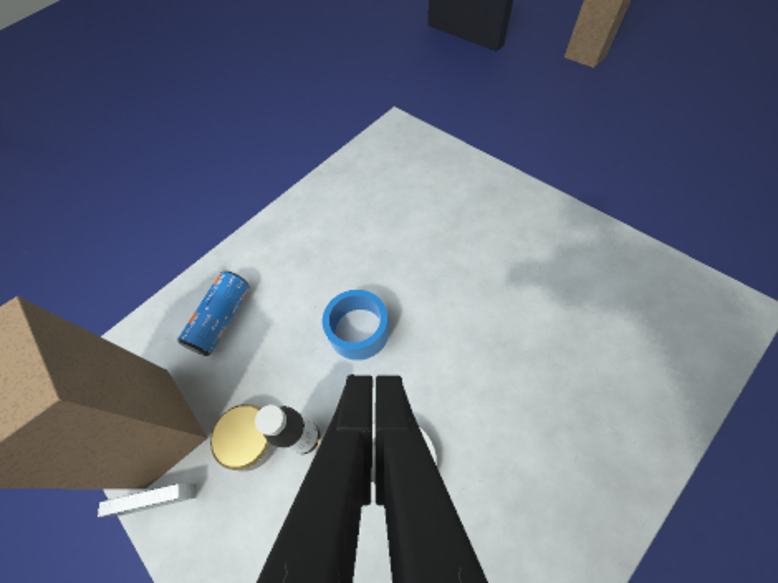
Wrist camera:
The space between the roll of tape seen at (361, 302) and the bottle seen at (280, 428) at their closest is 0.104 metres.
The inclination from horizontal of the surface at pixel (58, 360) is 90 deg.
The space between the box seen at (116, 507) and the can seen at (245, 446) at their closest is 0.047 metres.
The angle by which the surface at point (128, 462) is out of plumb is 0 deg.
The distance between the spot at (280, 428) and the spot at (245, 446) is 0.128 metres.
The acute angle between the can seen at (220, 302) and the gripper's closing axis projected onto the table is 69 deg.
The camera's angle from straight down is 30 deg.
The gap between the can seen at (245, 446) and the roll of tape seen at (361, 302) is 0.130 metres.
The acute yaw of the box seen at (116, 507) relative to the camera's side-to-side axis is 13 deg.
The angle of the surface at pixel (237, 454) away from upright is 90 deg.
